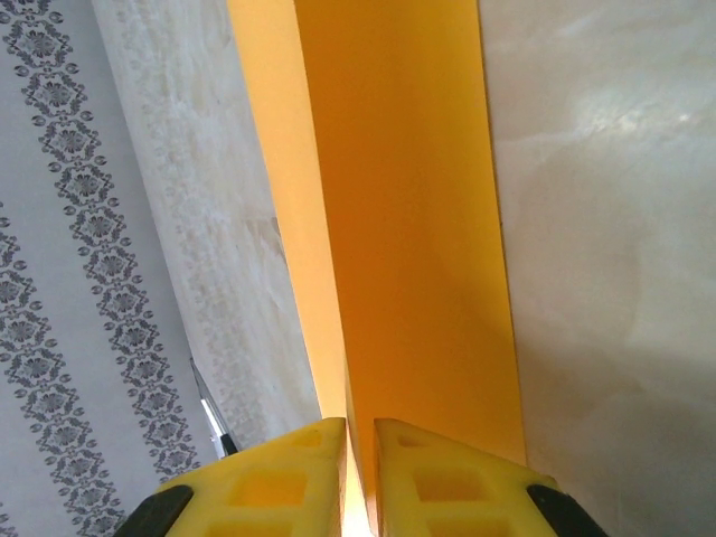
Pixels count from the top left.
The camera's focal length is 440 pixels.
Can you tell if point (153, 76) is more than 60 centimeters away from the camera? nope
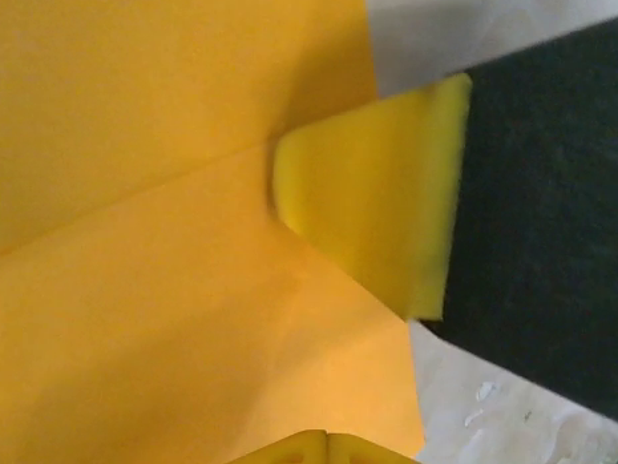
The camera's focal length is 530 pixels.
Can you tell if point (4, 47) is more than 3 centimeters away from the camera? yep
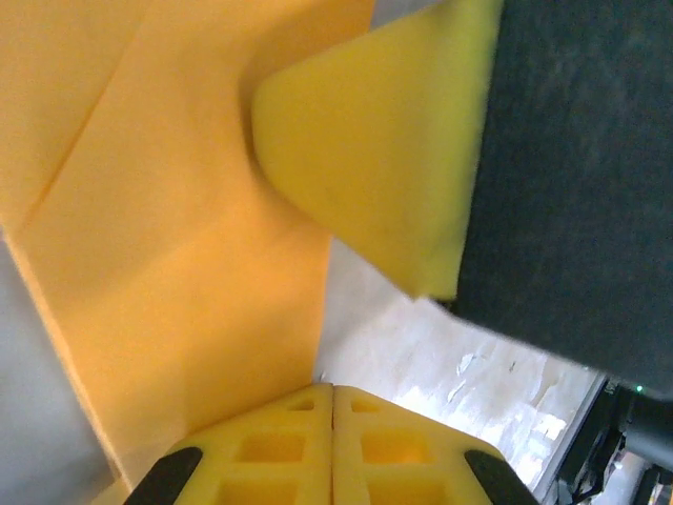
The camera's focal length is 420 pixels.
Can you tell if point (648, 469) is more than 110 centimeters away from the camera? nope
